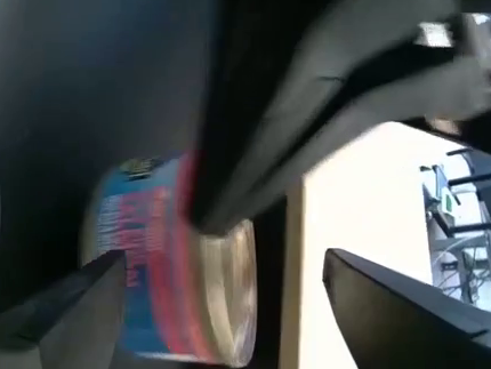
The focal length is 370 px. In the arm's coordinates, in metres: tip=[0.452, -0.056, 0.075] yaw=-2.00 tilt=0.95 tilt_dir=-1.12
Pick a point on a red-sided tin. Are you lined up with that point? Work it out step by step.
Red-sided tin: at (170, 269)
Going straight down, the gripper lands at: (220, 266)
Gap right in the picture ~ -0.011 m
Gap up in the picture ~ -0.001 m
Picture right, in the arm's axes = (cos(yaw), sin(yaw)) = (cos(-2.00), sin(-2.00)) = (-0.416, -0.909)
Picture up, in the arm's axes = (-sin(yaw), cos(yaw)) = (0.909, -0.416)
Move = gap right * picture right + gap up * picture up = -0.011 * (-0.416, -0.909) + (-0.001) * (0.909, -0.416) = (0.004, 0.010) m
Goal = tip + move = (0.452, -0.056) + (0.004, 0.010) = (0.456, -0.046) m
Distance to move = sqrt(0.004**2 + 0.010**2) = 0.011 m
Lined up (within 0.02 m)? 0.011 < 0.02, so yes
